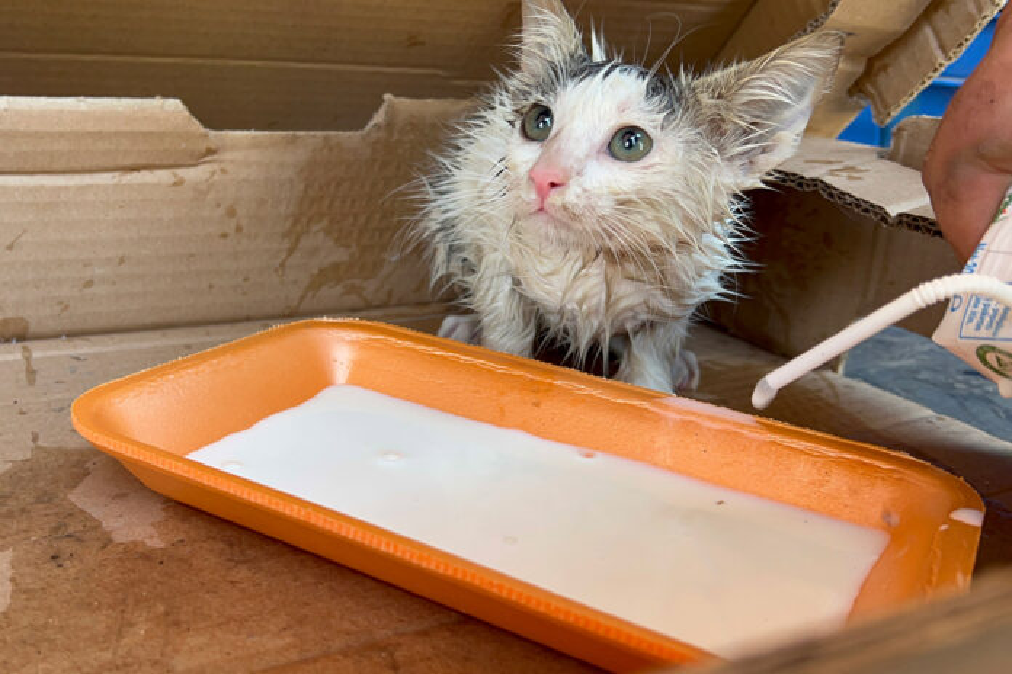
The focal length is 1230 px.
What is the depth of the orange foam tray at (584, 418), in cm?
36.6
